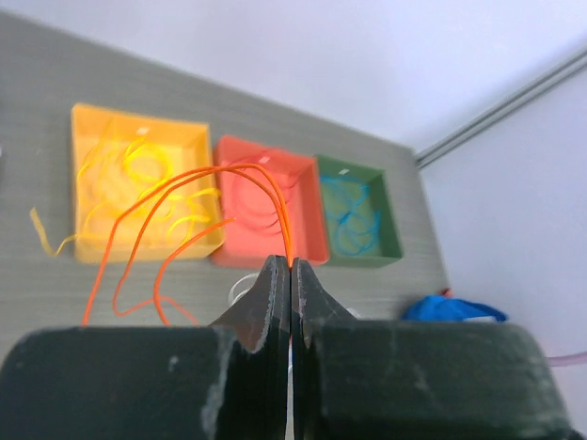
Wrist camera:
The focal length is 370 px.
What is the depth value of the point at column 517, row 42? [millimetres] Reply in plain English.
From where the picture was taken, the point at column 517, row 42 is about 688 millimetres away.
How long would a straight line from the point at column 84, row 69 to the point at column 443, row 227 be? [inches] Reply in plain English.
In the real scene, the point at column 84, row 69 and the point at column 443, row 227 are separated by 32.9 inches, point to point.
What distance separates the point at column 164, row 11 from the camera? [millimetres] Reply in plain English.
Relative to the camera, the point at column 164, row 11 sits at a depth of 567 millimetres.
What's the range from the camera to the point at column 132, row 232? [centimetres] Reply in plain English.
The range from the camera to the point at column 132, row 232 is 51.2 centimetres.
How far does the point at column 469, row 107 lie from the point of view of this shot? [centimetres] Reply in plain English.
The depth of the point at column 469, row 107 is 85.7 centimetres.
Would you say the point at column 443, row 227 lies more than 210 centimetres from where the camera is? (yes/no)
no
